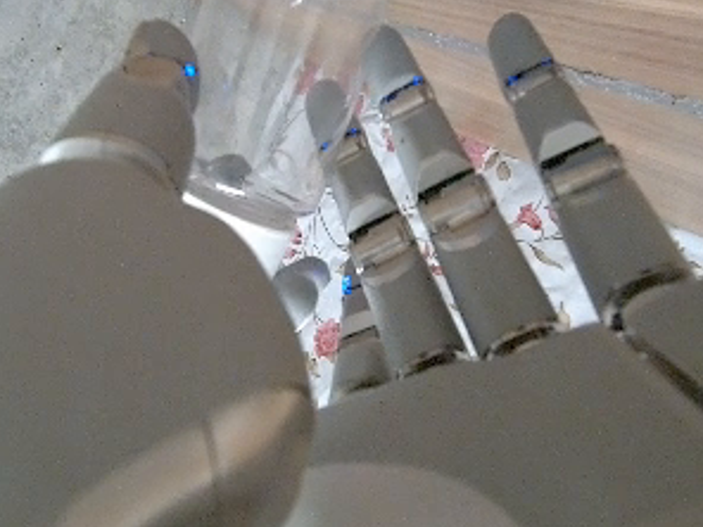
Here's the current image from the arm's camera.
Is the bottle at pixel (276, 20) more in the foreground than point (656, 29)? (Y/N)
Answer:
Y.
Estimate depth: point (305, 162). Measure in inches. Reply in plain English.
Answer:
Seen from the camera, point (305, 162) lies at a depth of 5.8in.
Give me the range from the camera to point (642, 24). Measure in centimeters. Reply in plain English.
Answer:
Along the camera's viewing axis, point (642, 24) is 20.2cm out.
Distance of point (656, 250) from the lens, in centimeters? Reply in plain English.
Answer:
The depth of point (656, 250) is 9.5cm.
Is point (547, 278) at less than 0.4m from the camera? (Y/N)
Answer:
N.
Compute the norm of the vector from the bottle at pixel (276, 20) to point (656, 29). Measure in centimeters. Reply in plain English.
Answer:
Measured in 3D, the distance from the bottle at pixel (276, 20) to point (656, 29) is 14.8cm.
